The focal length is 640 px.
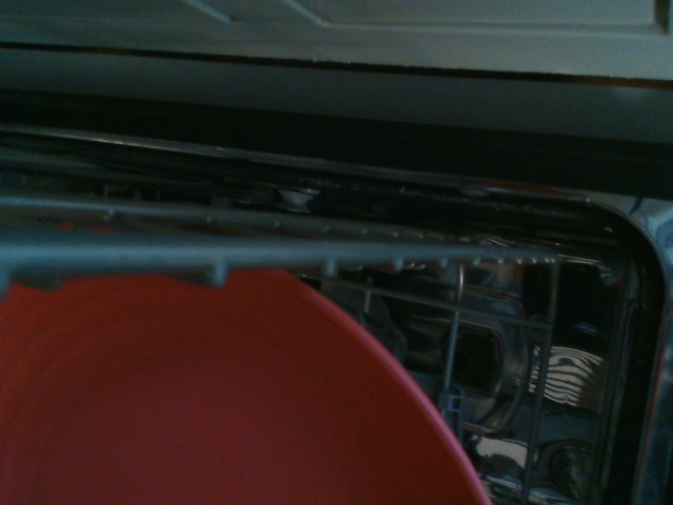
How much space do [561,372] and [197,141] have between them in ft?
0.785

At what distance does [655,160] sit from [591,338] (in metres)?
0.099

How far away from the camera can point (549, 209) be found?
32.3 centimetres

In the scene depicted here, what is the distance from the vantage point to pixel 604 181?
0.971 ft

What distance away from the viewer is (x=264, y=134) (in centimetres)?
35.5

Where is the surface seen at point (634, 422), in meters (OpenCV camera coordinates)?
(0.144, 0.085, 0.313)

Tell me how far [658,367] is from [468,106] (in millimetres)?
152

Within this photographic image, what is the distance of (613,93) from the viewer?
0.281 m

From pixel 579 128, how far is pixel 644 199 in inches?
1.70

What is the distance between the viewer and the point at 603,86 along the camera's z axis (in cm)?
28.1

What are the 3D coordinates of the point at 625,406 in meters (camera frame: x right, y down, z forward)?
(0.142, 0.079, 0.318)

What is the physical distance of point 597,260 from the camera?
32.9 centimetres

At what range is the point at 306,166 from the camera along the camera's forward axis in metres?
0.351

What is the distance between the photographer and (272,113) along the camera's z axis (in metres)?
0.354

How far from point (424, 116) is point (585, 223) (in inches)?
3.79

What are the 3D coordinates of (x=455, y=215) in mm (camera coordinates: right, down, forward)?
(64, -17, 347)

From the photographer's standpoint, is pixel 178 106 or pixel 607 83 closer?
pixel 607 83

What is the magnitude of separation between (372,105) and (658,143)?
135 millimetres

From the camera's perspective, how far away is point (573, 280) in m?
0.336

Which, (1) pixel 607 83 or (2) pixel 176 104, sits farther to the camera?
(2) pixel 176 104
